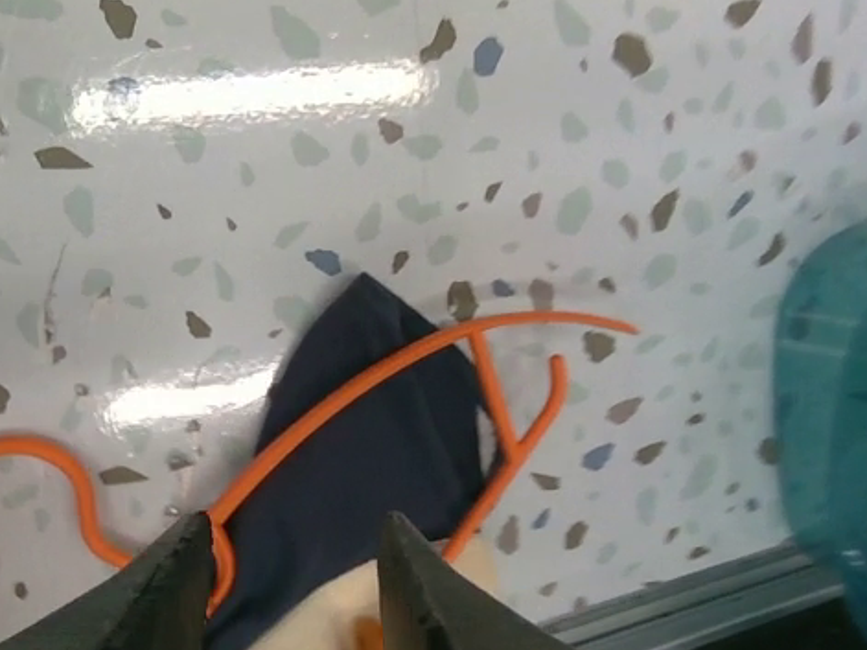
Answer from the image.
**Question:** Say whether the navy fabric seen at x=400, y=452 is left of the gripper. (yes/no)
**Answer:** no

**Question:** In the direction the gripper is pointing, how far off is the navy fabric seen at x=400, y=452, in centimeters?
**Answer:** about 10.4 cm

